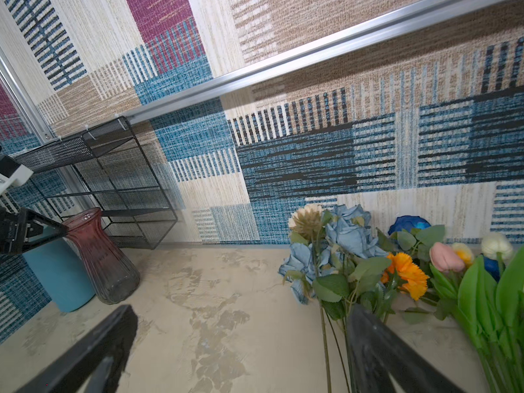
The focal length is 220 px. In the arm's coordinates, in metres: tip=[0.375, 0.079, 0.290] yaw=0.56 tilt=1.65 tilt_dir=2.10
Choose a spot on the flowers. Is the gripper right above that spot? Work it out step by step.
Flowers: pixel (373, 265)
Spot straight below the gripper: below the picture
Gap right in the picture ≈ 0.142 m
Gap up in the picture ≈ 0.183 m
Picture right, in the arm's axes = (cos(yaw), sin(yaw)) = (cos(0.56), sin(0.56)) = (0.847, 0.531)
Picture up, in the arm's axes = (-sin(yaw), cos(yaw)) = (-0.531, 0.847)
Move = gap right × picture right + gap up × picture up = 0.142 × (0.847, 0.531) + 0.183 × (-0.531, 0.847) = (0.023, 0.230) m
Goal = tip + move = (0.375, 0.079) + (0.023, 0.230) = (0.398, 0.309) m
Length of the move = √(0.023² + 0.230²) = 0.231 m
Lined up (within 0.02 m)? 0.231 ≥ 0.02, so no
